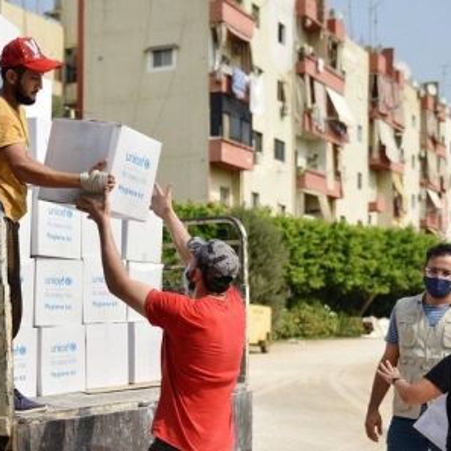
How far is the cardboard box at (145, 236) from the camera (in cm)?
624.6
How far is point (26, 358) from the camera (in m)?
5.27
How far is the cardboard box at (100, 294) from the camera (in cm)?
575.0
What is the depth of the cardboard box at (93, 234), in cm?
568.0
